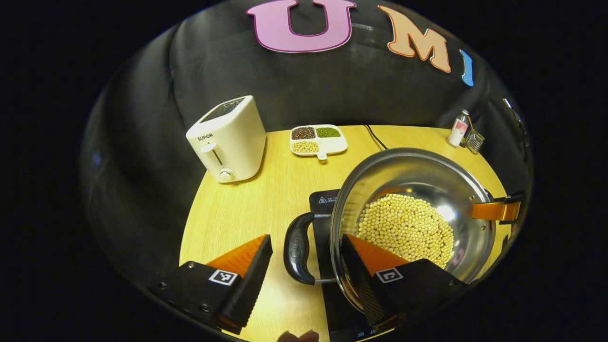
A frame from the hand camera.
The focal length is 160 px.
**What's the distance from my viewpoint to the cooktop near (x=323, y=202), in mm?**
222 millimeters

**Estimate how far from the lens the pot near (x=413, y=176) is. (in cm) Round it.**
19 centimeters

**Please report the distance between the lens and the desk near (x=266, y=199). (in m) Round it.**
0.29 meters

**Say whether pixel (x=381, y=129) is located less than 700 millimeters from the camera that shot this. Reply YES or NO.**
YES

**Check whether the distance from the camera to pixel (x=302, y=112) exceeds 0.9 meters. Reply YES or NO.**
NO

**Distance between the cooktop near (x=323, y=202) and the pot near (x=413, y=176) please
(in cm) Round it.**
15 centimeters

